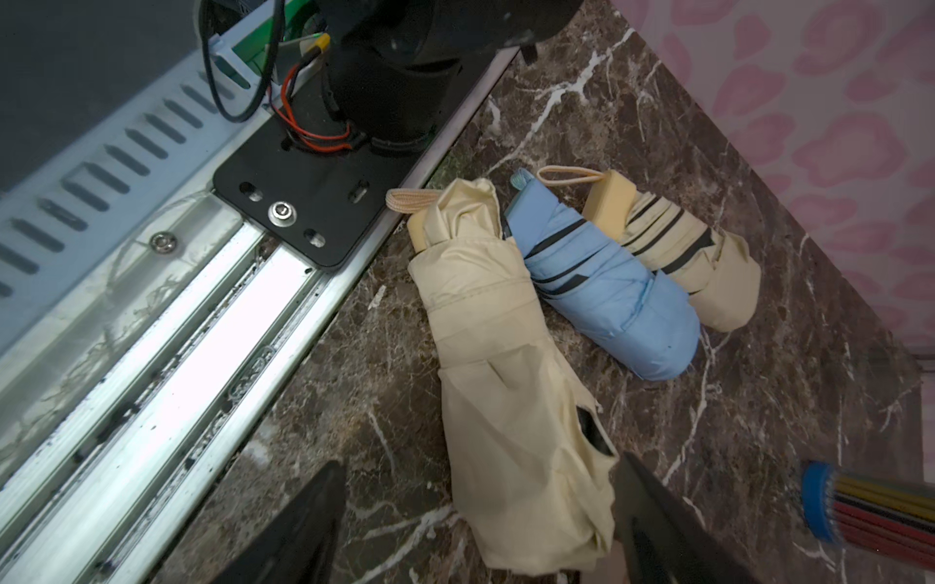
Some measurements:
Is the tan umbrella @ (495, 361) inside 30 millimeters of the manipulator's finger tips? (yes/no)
no
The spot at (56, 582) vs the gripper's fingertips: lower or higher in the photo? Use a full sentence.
In the photo, the spot at (56, 582) appears lower than the gripper's fingertips.
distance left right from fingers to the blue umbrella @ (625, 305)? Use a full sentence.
Seen from the wrist camera, the blue umbrella @ (625, 305) is offset from the fingertips by 98 millimeters to the right.
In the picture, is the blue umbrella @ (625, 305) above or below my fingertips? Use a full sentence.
In the picture, the blue umbrella @ (625, 305) is above the fingertips.
